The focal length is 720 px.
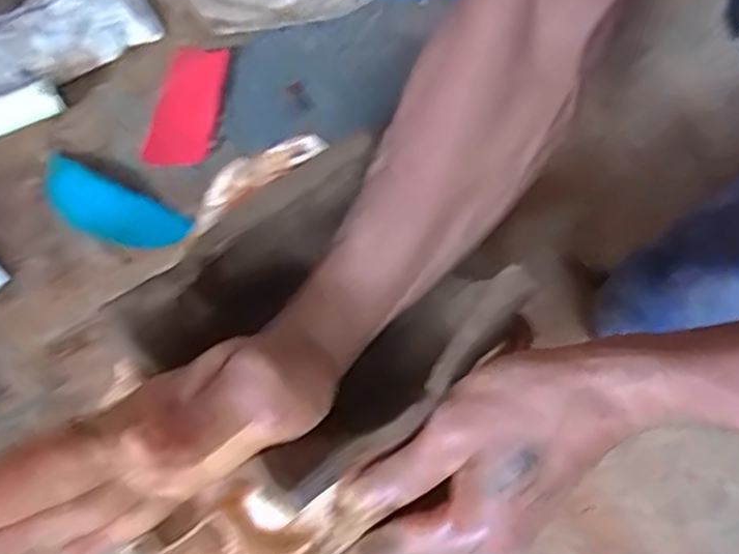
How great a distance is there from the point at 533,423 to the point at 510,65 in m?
0.17

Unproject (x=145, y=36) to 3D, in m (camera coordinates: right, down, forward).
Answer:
(-0.173, -0.185, 0.543)

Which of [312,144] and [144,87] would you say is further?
[144,87]

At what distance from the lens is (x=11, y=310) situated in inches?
17.23

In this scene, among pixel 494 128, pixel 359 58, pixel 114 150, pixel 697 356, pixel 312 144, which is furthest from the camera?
pixel 359 58

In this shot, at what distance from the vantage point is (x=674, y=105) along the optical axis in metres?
0.54

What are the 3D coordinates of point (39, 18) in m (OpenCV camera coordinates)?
(-0.257, -0.202, 0.542)

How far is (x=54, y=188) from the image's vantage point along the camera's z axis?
47.6 cm

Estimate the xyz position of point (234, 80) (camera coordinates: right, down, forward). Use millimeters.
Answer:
(-100, -145, 526)

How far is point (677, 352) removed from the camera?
0.30 meters

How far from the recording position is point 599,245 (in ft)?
1.72

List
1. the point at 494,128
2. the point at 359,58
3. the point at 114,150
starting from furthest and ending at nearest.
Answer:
the point at 359,58, the point at 114,150, the point at 494,128

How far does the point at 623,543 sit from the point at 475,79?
0.27 m

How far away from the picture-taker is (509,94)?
14.21 inches

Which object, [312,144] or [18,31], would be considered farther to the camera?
[18,31]

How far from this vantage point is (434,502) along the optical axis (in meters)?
0.32

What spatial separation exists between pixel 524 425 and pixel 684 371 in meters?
0.07

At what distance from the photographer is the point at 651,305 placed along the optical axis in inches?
16.96

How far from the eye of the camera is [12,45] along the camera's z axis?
52.6cm

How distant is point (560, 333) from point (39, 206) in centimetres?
35.7

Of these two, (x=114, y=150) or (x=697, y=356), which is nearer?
(x=697, y=356)

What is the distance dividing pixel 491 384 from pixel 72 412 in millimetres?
255

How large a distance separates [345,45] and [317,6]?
4.2 cm
